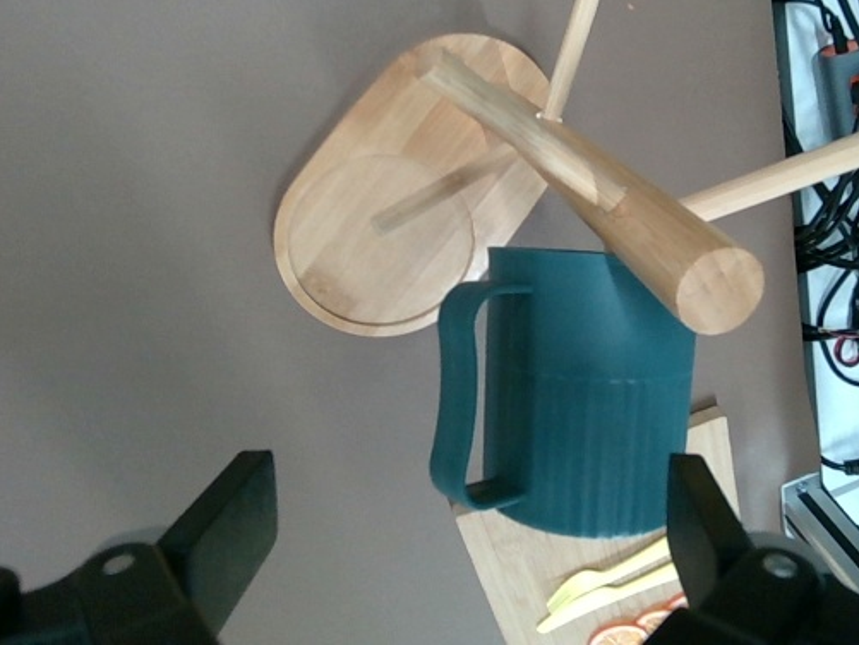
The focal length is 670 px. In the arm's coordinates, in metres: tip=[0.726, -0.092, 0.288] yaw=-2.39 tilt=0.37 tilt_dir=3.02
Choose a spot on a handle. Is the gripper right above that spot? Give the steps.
Handle: pixel (460, 405)
Going straight down, the gripper lands at: (436, 365)
Error right in the image: about 0.006 m
Error up in the image: about -0.013 m
Image right, in the arm's axes = (cos(yaw), sin(yaw)) = (cos(-2.39), sin(-2.39)) = (-0.731, -0.683)
Image up, in the arm's axes = (-sin(yaw), cos(yaw)) = (0.683, -0.731)
Move = error right * image right + error up * image up = 0.006 * (-0.731, -0.683) + (-0.013) * (0.683, -0.731) = (-0.013, 0.005) m
New position = tip + move = (0.726, -0.092) + (-0.013, 0.005) = (0.713, -0.087) m
Length of the move = sqrt((-0.013)^2 + 0.005^2) = 0.014 m
Lined up (within 0.02 m)? 0.014 < 0.02, so yes
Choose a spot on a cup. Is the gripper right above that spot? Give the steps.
Cup: pixel (587, 398)
Going straight down, the gripper lands at: (436, 365)
Error right in the image: about 0.046 m
Error up in the image: about -0.009 m
Image right, in the arm's axes = (cos(yaw), sin(yaw)) = (cos(-2.39), sin(-2.39)) = (-0.731, -0.683)
Image up, in the arm's axes = (-sin(yaw), cos(yaw)) = (0.683, -0.731)
Move = error right * image right + error up * image up = 0.046 * (-0.731, -0.683) + (-0.009) * (0.683, -0.731) = (-0.040, -0.025) m
New position = tip + move = (0.726, -0.092) + (-0.040, -0.025) = (0.686, -0.117) m
Length of the move = sqrt((-0.040)^2 + (-0.025)^2) = 0.047 m
Lined up (within 0.02 m)? 0.047 >= 0.02, so no
